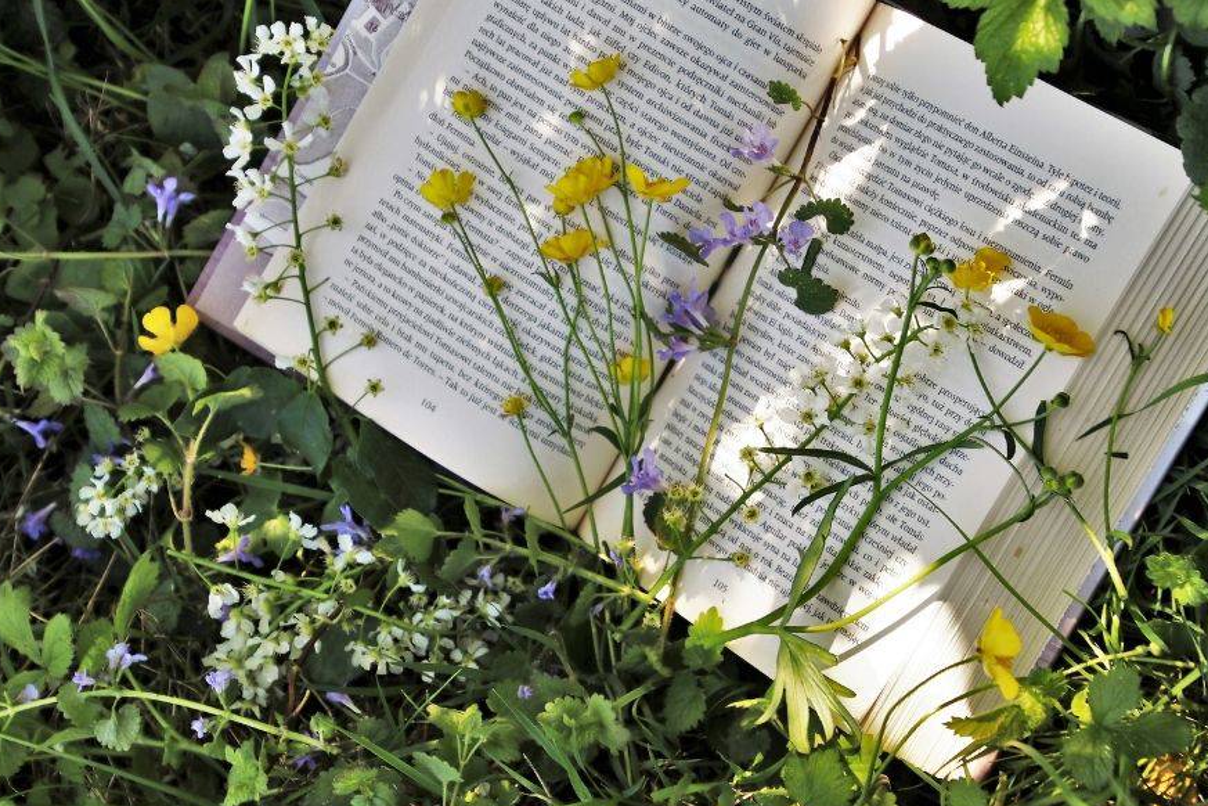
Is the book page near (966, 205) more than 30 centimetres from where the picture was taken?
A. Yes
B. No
A
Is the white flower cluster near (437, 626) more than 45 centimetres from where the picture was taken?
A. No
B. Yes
B
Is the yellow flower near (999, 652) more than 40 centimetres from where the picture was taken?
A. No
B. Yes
B
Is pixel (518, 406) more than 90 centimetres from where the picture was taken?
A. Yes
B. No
B
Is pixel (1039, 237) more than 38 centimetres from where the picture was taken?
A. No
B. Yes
B
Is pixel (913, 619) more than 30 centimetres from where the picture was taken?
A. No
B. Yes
B
